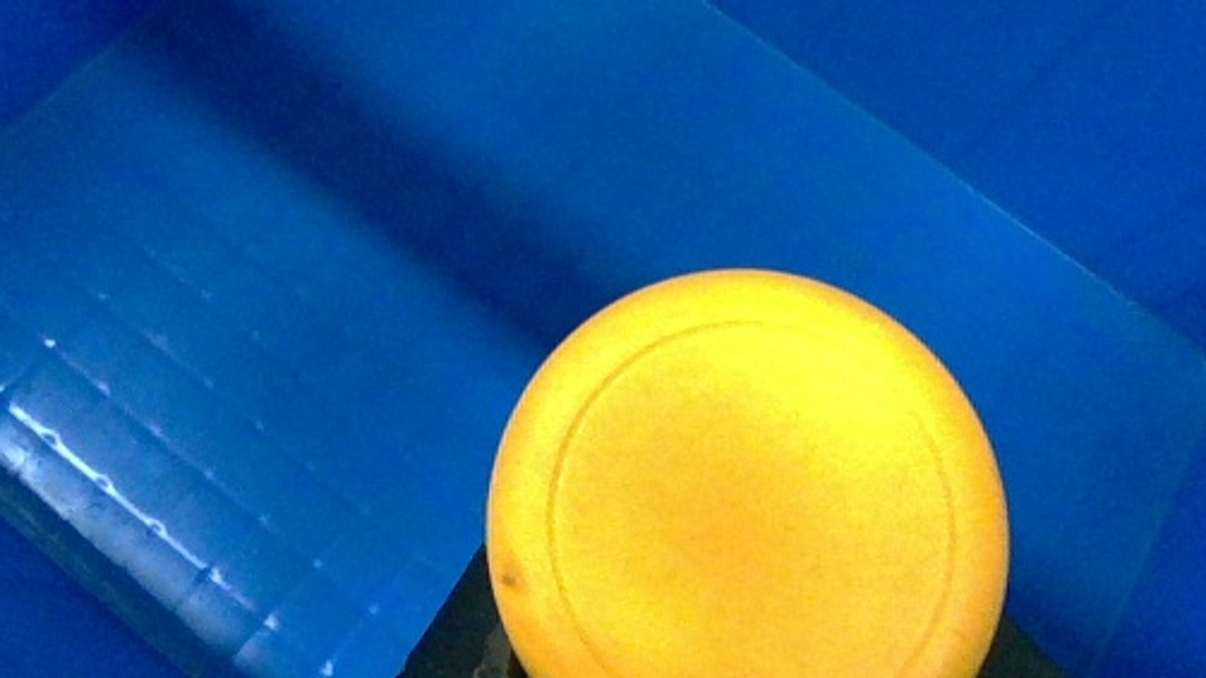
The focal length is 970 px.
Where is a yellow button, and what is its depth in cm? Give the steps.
Pixel: (749, 511)
Opposite edges: (490, 536), (1005, 536)
Size in the image = 1005 - 490 = 515 px
Actual size ~ 3.7 cm
Distance from the camera = focal length * actual size / size in the image = 970 * 3.7 / 515 = 7.0 cm
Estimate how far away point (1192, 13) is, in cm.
25.9
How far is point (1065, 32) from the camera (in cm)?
28.7
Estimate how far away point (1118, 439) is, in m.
0.340
